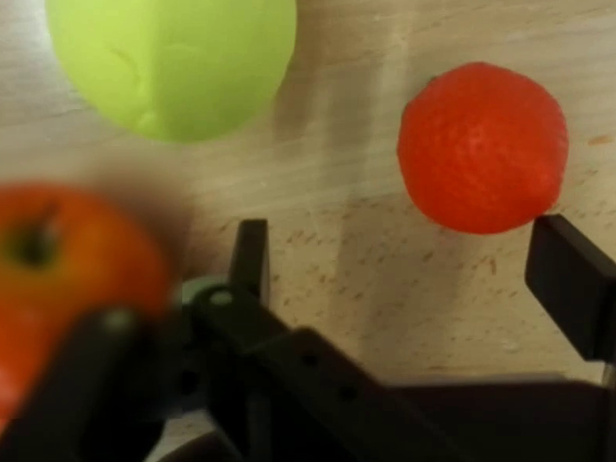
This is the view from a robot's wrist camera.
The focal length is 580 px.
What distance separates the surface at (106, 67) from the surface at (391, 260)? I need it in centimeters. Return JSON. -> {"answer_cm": 10.3}
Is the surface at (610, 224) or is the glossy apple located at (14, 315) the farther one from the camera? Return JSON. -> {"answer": "surface at (610, 224)"}
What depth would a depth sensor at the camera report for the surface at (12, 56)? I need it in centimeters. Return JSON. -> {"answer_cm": 19.3}
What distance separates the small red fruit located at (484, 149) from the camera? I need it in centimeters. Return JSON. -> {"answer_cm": 13.3}
